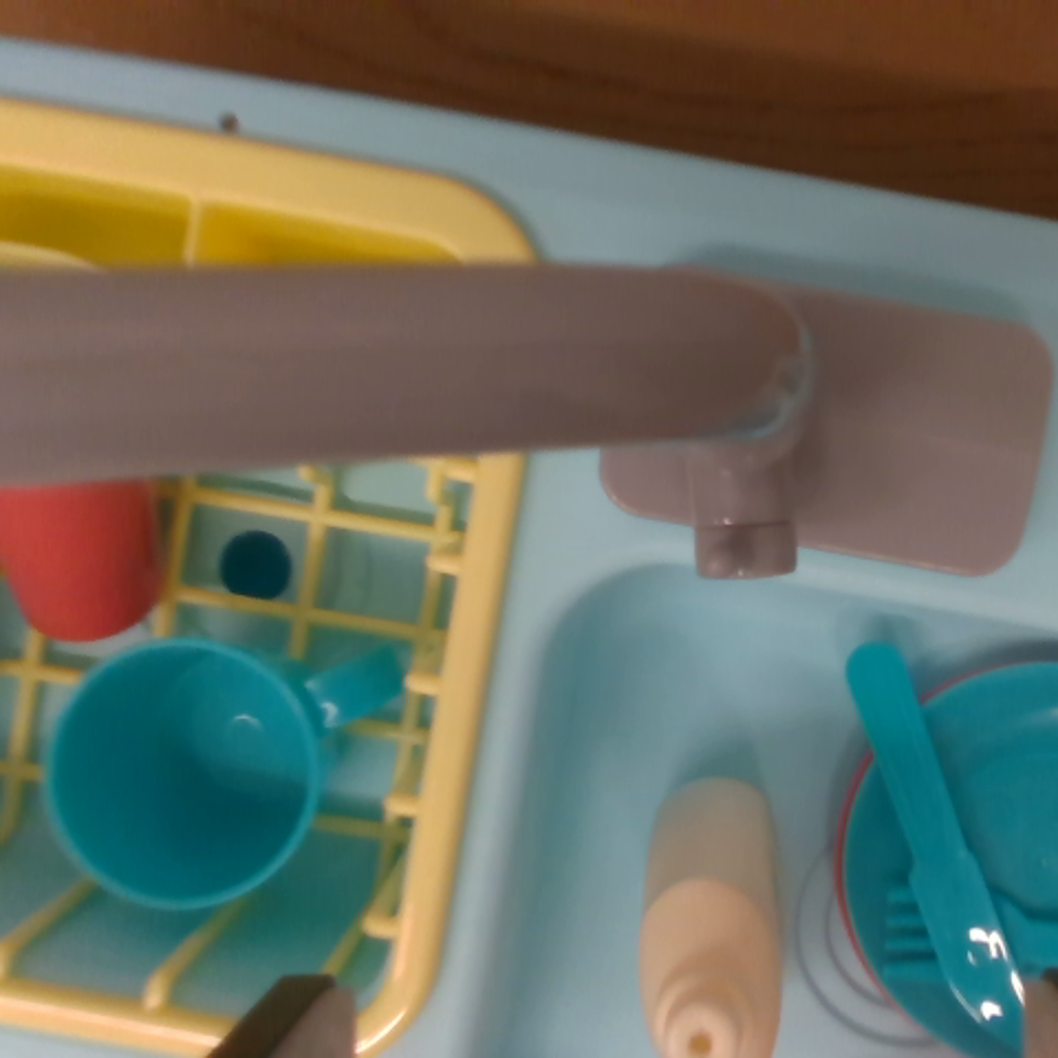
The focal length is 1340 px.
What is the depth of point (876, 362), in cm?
25.8
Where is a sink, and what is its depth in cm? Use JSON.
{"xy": [585, 728], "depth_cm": 33.6}
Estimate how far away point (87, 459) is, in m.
0.104
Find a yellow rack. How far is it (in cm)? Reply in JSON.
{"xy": [452, 728], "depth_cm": 27.2}
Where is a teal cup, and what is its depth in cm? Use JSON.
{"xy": [181, 772], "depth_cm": 33.3}
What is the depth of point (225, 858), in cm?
31.5
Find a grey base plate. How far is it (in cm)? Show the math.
Position in the image: (926, 441)
Edges: (873, 559), (915, 307)
Size in pixels = √((915 - 873)² + (559 - 307)²) = 255 px
Physical size ≈ 4.9 cm
Distance from the camera = focal length · physical size / size in pixels = 1340 · 4.9 / 255 = 25.7 cm
